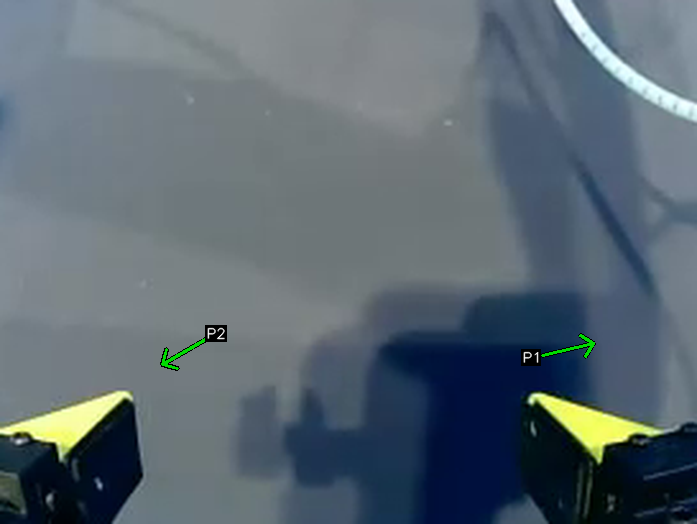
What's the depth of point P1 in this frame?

~29.8 centimetres

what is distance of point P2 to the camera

~31.4 centimetres

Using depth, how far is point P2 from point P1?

~26.0 centimetres

